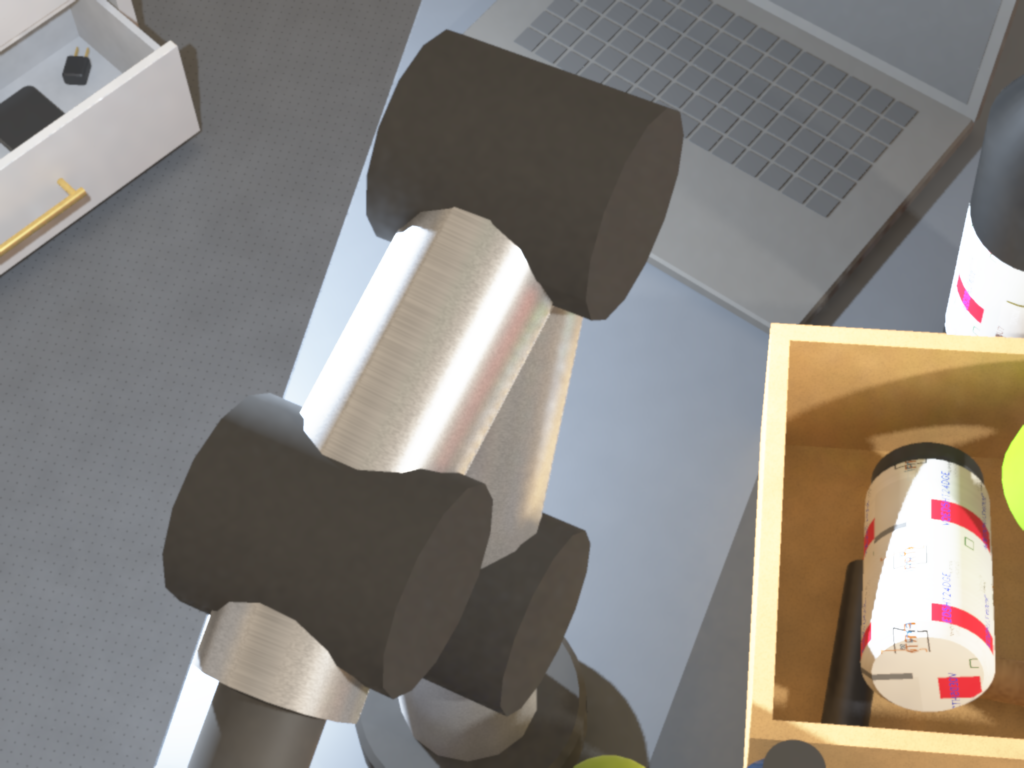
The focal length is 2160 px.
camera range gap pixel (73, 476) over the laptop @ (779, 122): 0.8 m.
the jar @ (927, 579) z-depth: 1.2 m.
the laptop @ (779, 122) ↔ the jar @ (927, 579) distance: 0.4 m.
